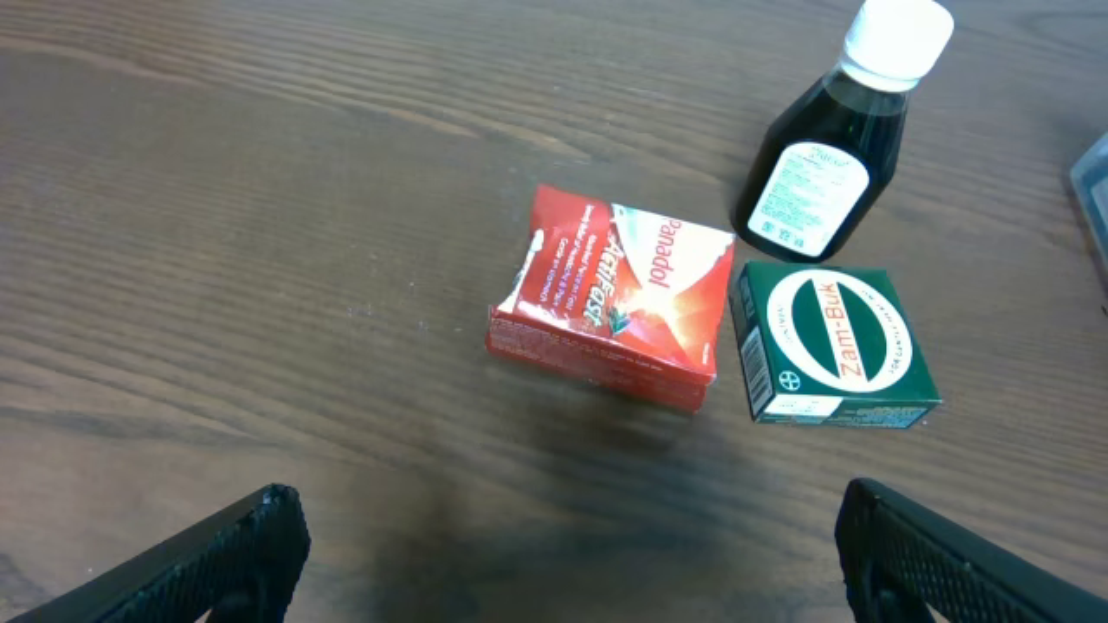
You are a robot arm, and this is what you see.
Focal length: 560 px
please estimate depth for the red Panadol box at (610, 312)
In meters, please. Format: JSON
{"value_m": 0.206}

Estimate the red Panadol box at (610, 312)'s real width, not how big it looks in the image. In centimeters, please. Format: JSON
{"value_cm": 7.5}

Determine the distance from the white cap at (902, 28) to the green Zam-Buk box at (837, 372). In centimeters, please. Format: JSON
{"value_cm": 12.0}

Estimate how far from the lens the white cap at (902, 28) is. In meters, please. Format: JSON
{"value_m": 0.186}

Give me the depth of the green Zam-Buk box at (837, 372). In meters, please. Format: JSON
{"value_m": 0.207}

